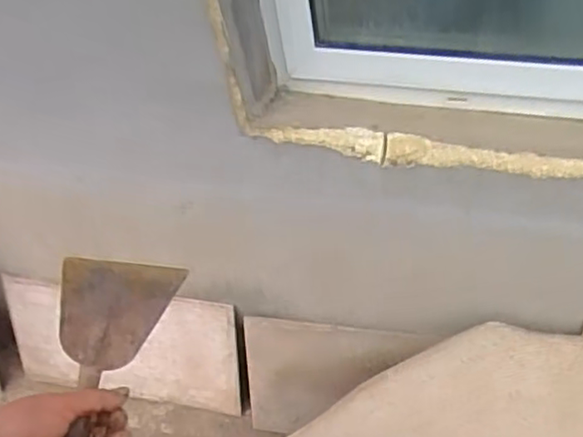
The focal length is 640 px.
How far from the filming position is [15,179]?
1363 millimetres

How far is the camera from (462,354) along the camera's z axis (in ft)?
3.857

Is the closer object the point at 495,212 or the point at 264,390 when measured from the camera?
the point at 495,212

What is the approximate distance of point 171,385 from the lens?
60.58 inches

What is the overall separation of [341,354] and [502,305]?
37.2 cm

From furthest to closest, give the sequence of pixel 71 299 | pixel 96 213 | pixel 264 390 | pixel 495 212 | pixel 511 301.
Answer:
pixel 264 390 > pixel 96 213 > pixel 511 301 > pixel 495 212 > pixel 71 299

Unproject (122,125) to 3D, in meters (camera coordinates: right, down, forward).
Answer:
(-0.276, -0.147, 1.181)

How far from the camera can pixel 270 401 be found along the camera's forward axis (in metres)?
1.461

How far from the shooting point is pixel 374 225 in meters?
1.135

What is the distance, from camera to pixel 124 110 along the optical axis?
1.168m

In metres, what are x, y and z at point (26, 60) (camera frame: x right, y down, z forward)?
(-0.445, -0.258, 1.251)

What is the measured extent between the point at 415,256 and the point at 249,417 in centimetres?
61.7

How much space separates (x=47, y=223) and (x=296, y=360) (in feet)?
1.868

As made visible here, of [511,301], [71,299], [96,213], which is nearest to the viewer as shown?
[71,299]

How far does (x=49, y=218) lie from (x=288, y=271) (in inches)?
19.16

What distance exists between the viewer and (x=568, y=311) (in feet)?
3.694

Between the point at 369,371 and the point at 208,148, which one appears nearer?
the point at 208,148

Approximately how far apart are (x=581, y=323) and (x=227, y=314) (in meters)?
0.733

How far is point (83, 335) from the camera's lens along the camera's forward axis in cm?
54.9

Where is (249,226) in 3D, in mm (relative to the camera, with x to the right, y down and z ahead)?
(-71, 21, 1214)

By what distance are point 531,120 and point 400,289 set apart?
0.388 meters

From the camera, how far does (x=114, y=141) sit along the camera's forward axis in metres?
1.209

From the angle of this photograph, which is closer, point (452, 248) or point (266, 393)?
point (452, 248)
